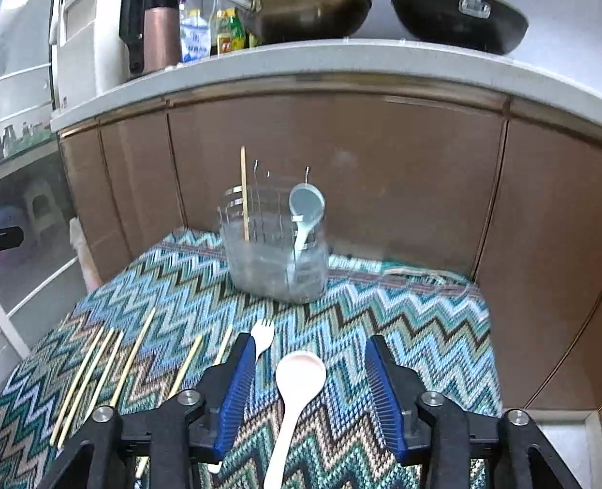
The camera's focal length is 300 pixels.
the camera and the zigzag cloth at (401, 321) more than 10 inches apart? yep
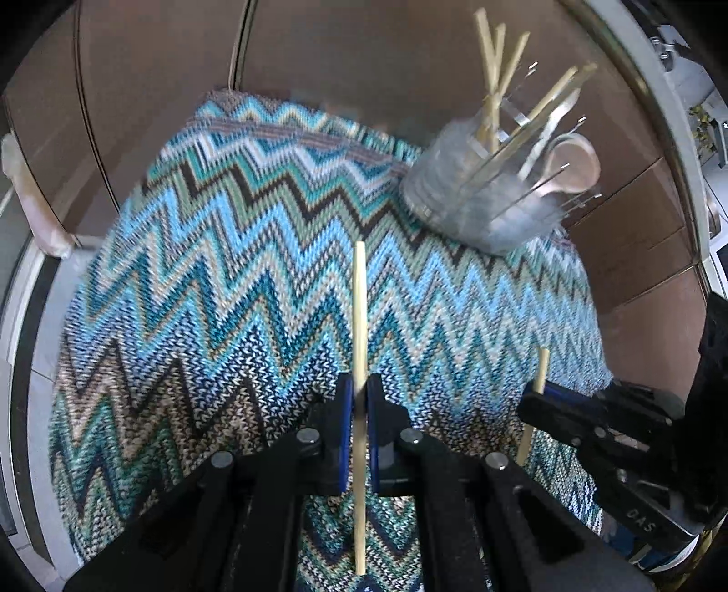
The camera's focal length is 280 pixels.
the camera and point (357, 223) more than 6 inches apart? yep
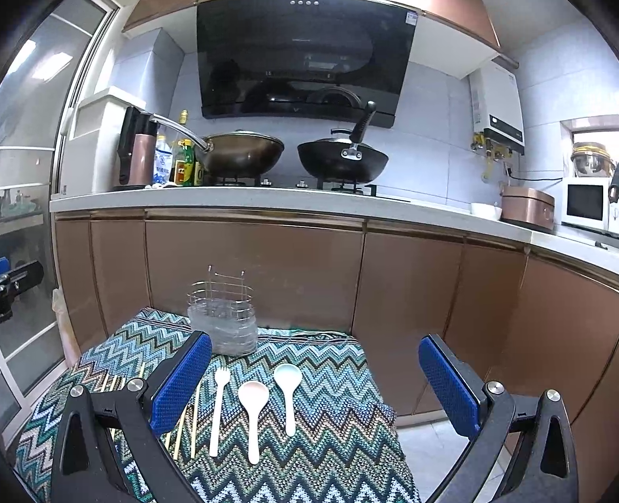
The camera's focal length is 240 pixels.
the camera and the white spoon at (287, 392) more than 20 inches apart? nope
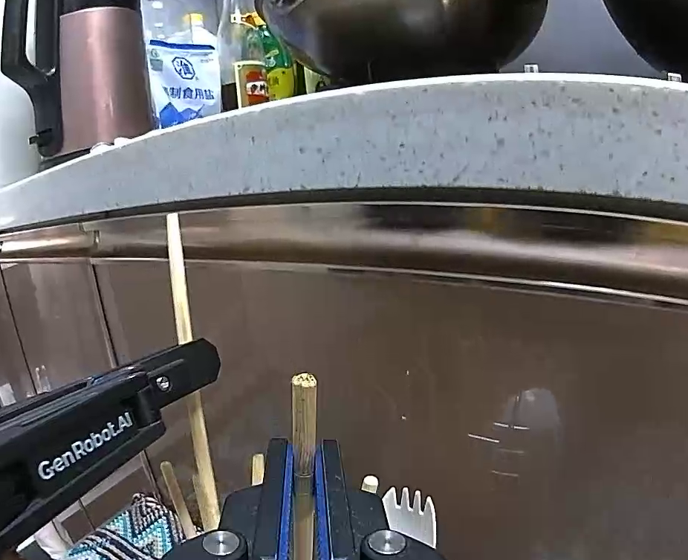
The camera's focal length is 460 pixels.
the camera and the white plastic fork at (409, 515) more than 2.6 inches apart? yep
